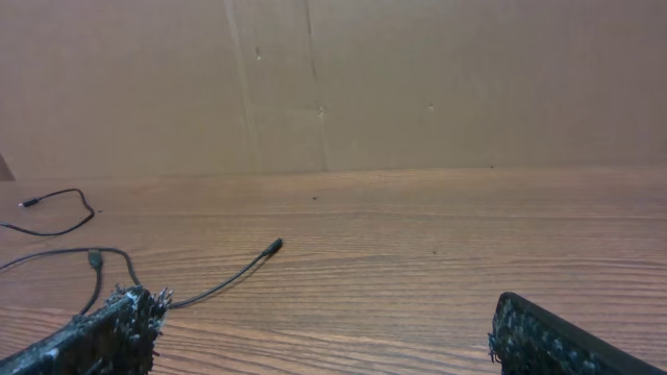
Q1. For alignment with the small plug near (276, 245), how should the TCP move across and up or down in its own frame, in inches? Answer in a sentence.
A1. It's 2.8 in left and 7.2 in down.

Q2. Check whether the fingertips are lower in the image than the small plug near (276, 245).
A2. Yes.

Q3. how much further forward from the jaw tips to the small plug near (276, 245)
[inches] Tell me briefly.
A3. Something like 11.7 in.

